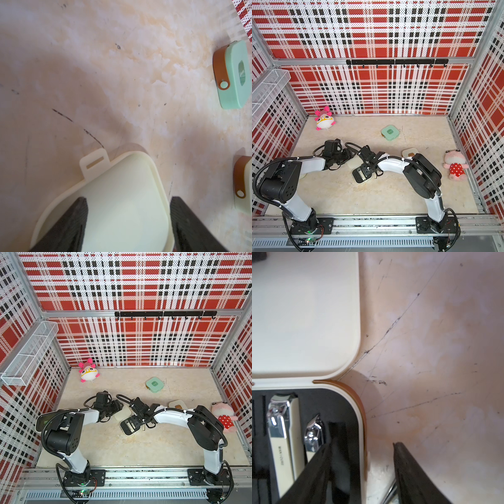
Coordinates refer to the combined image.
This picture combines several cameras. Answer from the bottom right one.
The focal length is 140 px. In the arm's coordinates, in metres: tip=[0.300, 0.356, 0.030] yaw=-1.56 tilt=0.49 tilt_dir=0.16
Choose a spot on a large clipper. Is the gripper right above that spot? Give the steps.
Large clipper: at (282, 437)
Spot straight below the gripper: (360, 454)
Offset right in the picture ≈ -0.050 m
Offset up in the picture ≈ 0.013 m
Picture right, in the arm's axes = (cos(yaw), sin(yaw)) = (cos(-1.56), sin(-1.56)) = (0.011, -1.000)
Picture up, in the arm's axes = (-sin(yaw), cos(yaw)) = (1.000, 0.011)
Move = offset right × picture right + offset up × picture up = -0.050 × (0.011, -1.000) + 0.013 × (1.000, 0.011) = (0.012, 0.050) m
Target = tip + move = (0.300, 0.356) + (0.012, 0.050) = (0.312, 0.406) m
Distance to move = √(0.012² + 0.050²) = 0.051 m
Lined up (within 0.02 m)? 0.051 ≥ 0.02, so no
